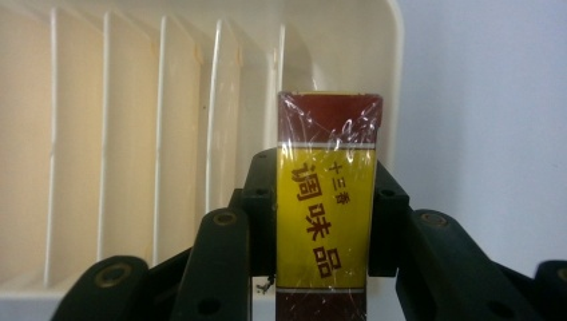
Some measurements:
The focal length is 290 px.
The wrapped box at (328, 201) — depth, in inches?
2.9 inches
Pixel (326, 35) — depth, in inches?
7.6 inches
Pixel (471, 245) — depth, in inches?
2.5 inches
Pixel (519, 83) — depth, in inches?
8.1 inches
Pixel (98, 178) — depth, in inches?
7.3 inches
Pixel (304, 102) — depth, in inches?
2.7 inches
